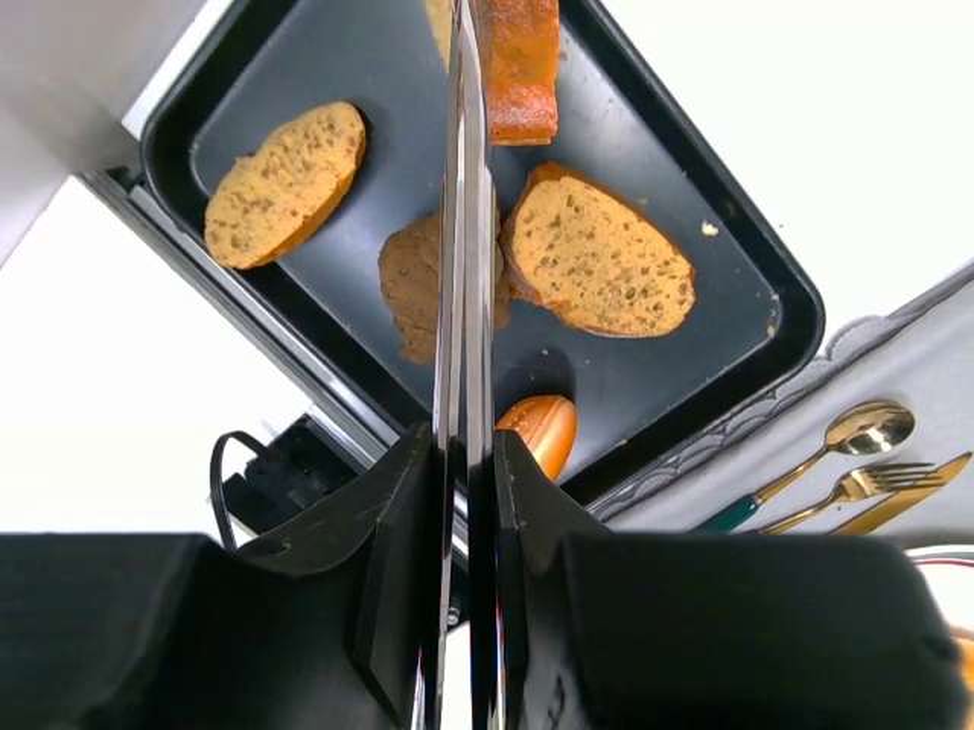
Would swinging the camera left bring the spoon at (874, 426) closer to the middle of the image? no
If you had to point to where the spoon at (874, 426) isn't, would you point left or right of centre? left
